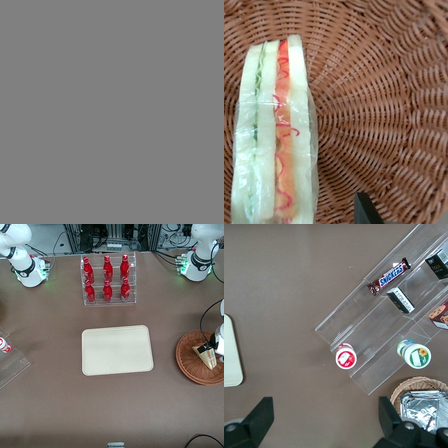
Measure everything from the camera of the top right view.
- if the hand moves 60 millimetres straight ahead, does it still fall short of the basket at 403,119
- yes
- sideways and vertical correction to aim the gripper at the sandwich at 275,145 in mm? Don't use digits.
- left four millimetres, then up thirty-five millimetres
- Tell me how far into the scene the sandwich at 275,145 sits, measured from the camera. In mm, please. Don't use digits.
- one hundred fifty-five millimetres
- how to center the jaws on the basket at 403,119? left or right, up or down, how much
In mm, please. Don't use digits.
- right one hundred eleven millimetres, then up thirty-five millimetres
